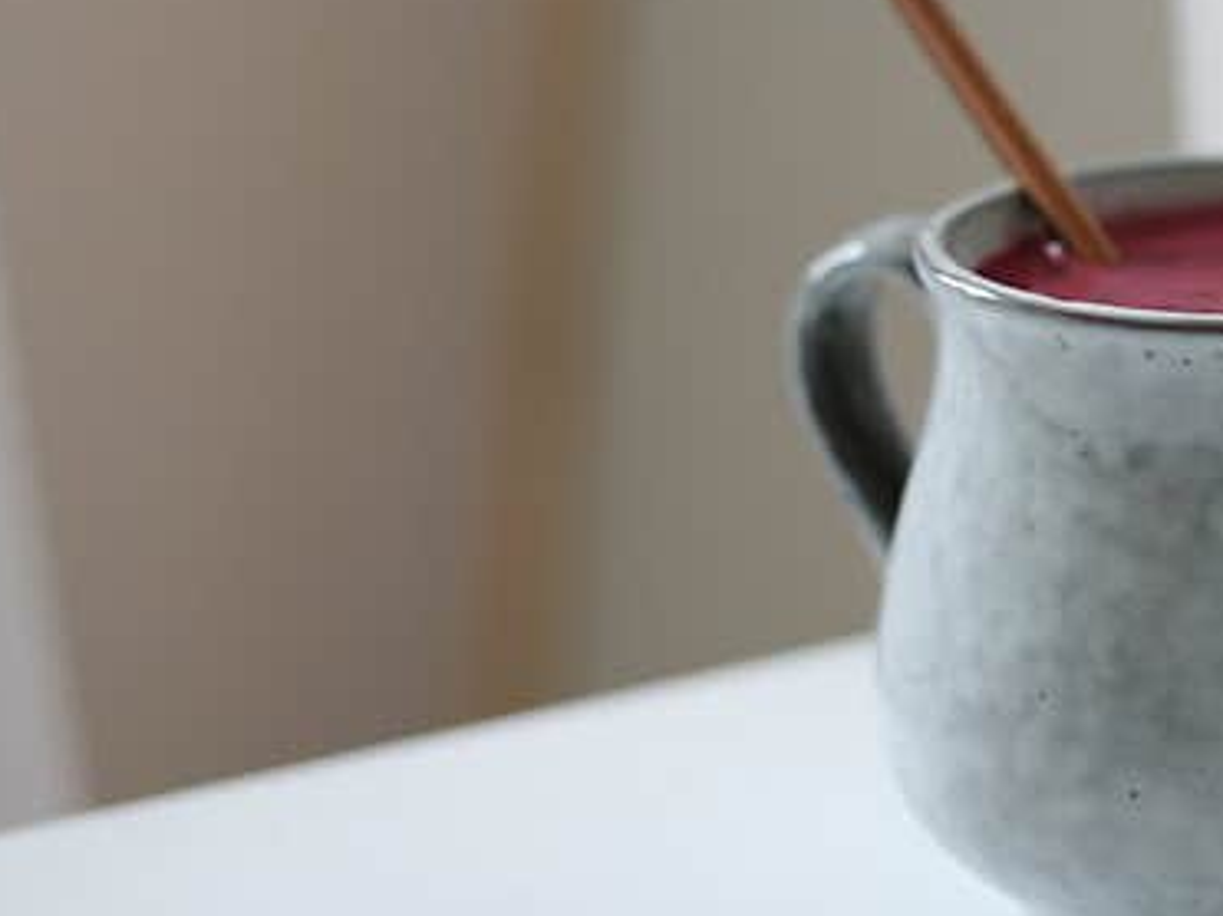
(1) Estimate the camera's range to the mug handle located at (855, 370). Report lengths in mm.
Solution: around 596 millimetres
